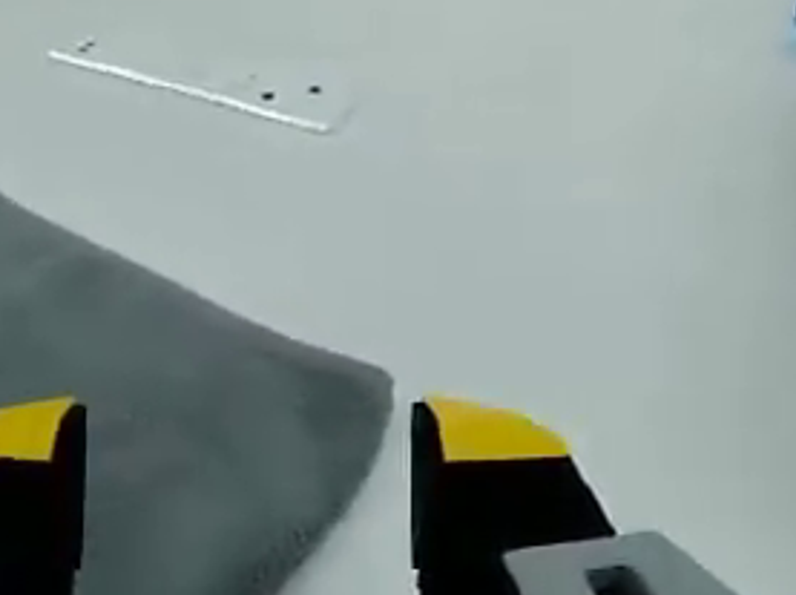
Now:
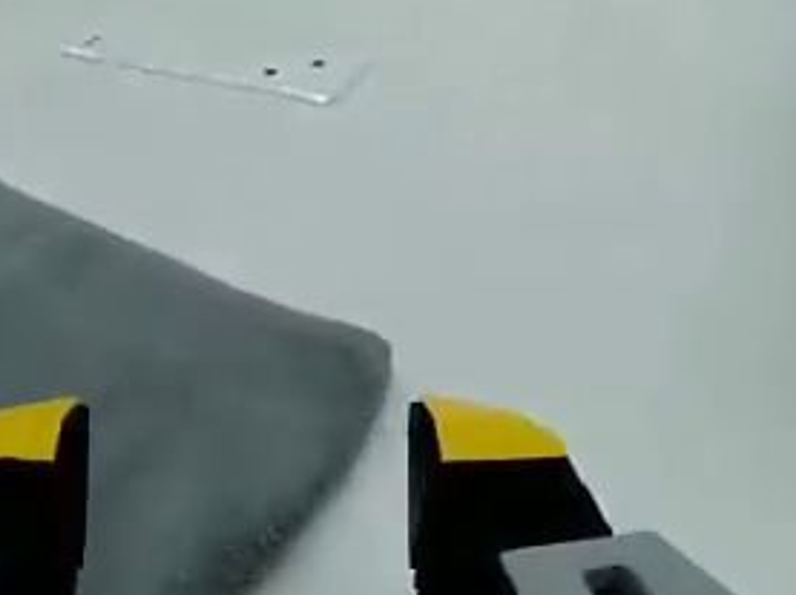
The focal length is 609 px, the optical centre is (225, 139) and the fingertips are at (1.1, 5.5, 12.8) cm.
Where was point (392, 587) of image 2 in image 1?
out of view
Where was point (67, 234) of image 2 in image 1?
[73, 257]
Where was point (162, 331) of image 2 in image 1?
[170, 360]
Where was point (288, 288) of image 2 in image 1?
[291, 320]
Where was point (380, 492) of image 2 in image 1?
[377, 516]
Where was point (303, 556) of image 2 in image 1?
[302, 589]
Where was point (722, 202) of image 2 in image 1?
[692, 252]
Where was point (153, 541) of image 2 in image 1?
[164, 568]
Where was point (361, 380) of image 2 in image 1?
[363, 409]
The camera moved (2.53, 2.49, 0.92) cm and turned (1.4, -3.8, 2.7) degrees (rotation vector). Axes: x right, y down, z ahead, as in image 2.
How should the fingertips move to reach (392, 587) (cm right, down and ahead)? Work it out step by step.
Same point in image 1: out of view, so can't triangulate
Estimated depth: about 14.6 cm
Right of the camera: about 5.2 cm
Down from the camera: about 14.0 cm
From the fingertips = (right, down, depth) - fingertips = (5.2, 14.0, 14.6) - (1.1, 5.5, 12.8) = (4.1, 8.5, 1.8) cm
Between the fingers? no
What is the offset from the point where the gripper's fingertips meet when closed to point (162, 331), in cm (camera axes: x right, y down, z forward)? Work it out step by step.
Same point in image 1: (170, 360)
Lens distortion: small
Without the rotation = (170, 360) rotated by (-1.4, 3.8, -2.7) degrees = (221, 378)
Parallax in x = 221 - 162 = 59 px
Pixels from centre = 221 - 225 = -4 px
Depth = (focal length * move right - pixels from centre * move ahead) / parallax = (609 * 2.53 - (-4) * 0.92) / 59 = (1540.77 - (-3.68)) / 59 = 1544.45 / 59 = 26.2 cm
Right of the camera: about -2.8 cm
Down from the camera: about 8.6 cm
From the fingertips = (right, down, depth) - fingertips = (-2.8, 8.6, 26.2) - (1.1, 5.5, 12.8) = (-3.9, 3.1, 13.4) cm
Between the fingers? no
